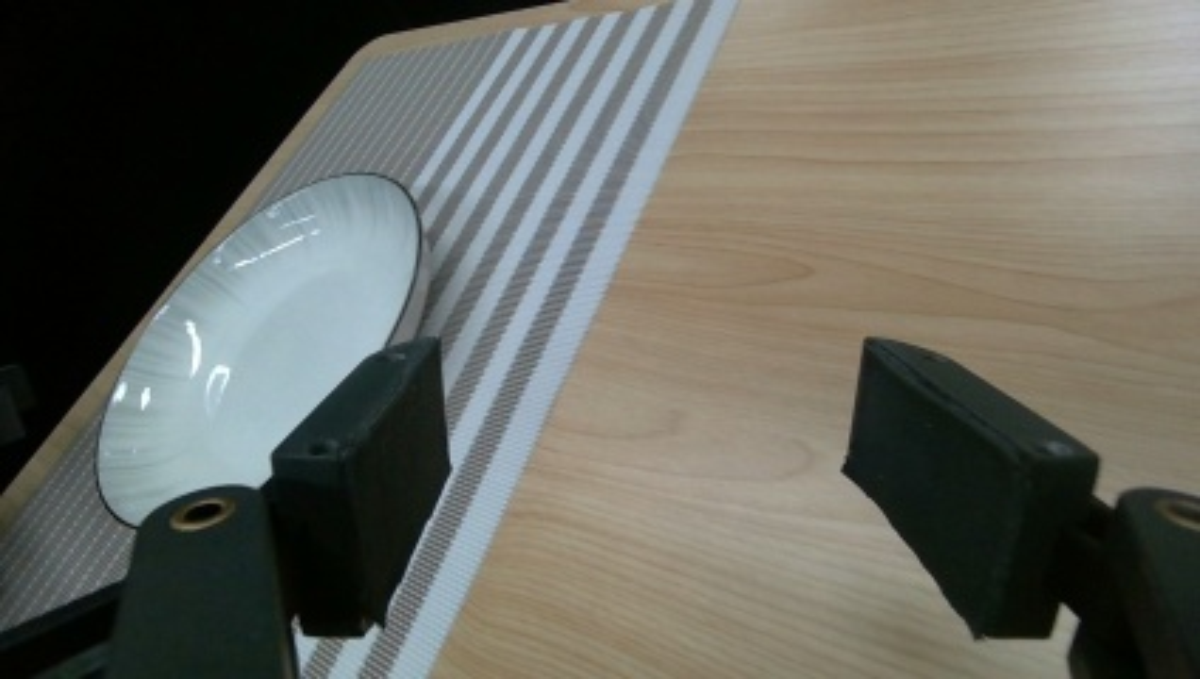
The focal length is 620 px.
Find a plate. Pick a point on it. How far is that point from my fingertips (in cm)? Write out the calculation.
Where the fingertips would meet: pixel (647, 386), depth ~ 11.2 cm
Plate: pixel (298, 298), depth ~ 32.0 cm
Ahead = object depth - fingertip depth = 32.0 - 11.2 = 20.8 cm
Right of the fingertips ~ -16.5 cm
Down from the fingertips ~ -3.1 cm
Total distance = sqrt(ahead**2 + right**2 + down**2) = sqrt(20.8**2 + (-16.5)**2 + (-3.1)**2) = 26.7 cm
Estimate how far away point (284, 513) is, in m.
0.068
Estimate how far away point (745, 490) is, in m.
0.174
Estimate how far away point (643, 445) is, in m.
0.195
